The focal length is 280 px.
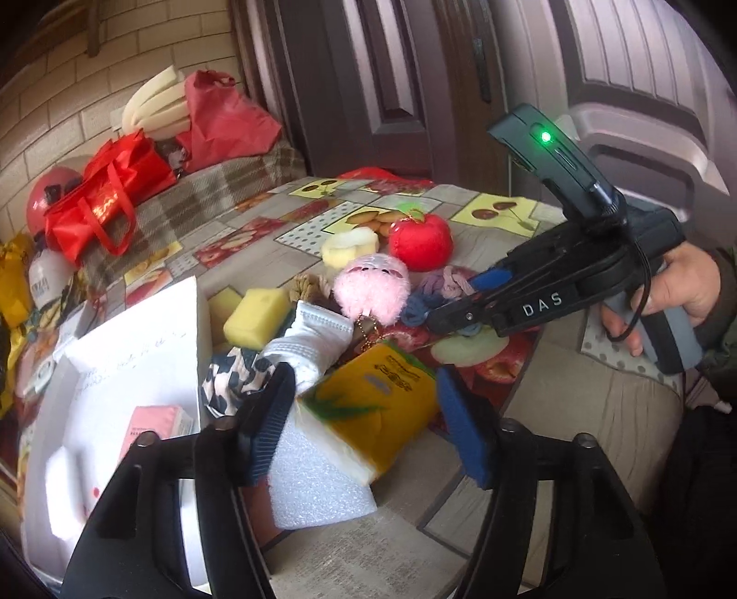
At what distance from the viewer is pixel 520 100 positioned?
441 mm

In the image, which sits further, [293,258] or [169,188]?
[169,188]

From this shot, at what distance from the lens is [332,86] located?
2.445ft

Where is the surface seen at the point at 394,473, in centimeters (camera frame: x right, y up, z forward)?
(1.6, -9.4, 13.4)

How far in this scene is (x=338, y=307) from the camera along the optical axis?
0.226 metres

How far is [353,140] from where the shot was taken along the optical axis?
0.869 meters

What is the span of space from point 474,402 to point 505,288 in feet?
0.256

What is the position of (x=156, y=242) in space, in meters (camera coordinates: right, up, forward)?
(-0.551, 0.156, 0.592)

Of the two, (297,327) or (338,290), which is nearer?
(297,327)

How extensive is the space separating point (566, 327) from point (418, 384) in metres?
0.142

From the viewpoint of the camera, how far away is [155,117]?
0.507 metres

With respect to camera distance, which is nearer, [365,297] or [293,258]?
[365,297]

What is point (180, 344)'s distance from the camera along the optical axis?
0.804 ft

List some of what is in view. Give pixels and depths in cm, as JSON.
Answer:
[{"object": "white box", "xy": [138, 332], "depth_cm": 25.6}, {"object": "pink tissue pack", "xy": [155, 426], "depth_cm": 13.4}, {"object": "yellow tissue pack", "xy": [372, 406], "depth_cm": 12.9}, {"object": "black-and-white scrunchie", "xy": [231, 378], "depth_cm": 13.7}]

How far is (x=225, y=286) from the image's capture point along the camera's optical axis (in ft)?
1.077

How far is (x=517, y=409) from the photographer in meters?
0.148

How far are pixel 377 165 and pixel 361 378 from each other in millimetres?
877

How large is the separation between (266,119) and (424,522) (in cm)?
87.6
